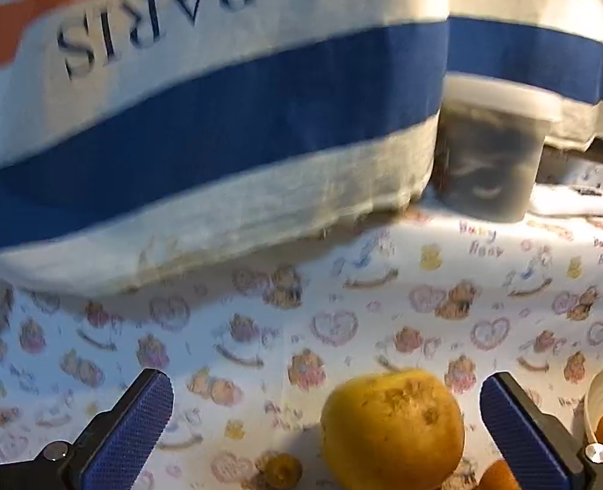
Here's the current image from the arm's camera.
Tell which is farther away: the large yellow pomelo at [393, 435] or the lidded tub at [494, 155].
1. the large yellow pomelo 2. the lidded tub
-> 2. the lidded tub
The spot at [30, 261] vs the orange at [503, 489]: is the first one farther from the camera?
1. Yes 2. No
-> 1. Yes
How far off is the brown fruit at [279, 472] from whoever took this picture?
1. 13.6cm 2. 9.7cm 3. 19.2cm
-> 3. 19.2cm
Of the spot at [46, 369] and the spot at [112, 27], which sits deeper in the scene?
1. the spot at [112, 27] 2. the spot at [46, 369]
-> 2. the spot at [46, 369]
